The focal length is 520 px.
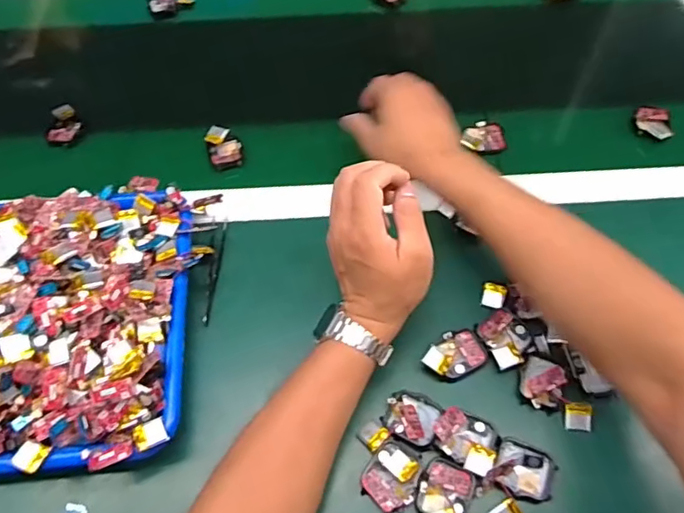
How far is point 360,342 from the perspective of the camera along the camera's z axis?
0.387 meters

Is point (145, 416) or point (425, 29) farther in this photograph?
point (425, 29)

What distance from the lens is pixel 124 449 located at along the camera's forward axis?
387 millimetres

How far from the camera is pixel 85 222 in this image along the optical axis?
0.474 metres

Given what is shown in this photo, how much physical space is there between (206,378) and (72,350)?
112mm

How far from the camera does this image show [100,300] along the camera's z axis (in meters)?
0.406

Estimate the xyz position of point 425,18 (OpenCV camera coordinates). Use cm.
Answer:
(19.7, -55.6, 121.0)

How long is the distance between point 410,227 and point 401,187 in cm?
3.2

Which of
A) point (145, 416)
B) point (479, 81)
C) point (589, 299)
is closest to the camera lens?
point (589, 299)

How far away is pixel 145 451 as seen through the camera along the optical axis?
0.384 meters

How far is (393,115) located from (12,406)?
1.283ft

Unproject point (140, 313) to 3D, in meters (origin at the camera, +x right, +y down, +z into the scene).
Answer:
(-0.162, 0.046, 0.423)

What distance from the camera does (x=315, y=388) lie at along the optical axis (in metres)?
0.369

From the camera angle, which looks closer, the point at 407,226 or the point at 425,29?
the point at 407,226

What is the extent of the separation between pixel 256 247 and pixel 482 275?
8.60 inches

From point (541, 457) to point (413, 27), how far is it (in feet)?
3.645

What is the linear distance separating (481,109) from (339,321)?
0.970m

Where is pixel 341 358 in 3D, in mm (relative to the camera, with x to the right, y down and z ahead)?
(-1, 74, 378)

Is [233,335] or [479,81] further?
[479,81]

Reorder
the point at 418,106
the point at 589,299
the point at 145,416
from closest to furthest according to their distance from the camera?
the point at 589,299 < the point at 145,416 < the point at 418,106

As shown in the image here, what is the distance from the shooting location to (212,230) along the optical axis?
51.1 cm

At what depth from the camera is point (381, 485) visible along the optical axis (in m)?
0.391

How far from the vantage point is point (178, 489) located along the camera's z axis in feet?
1.413
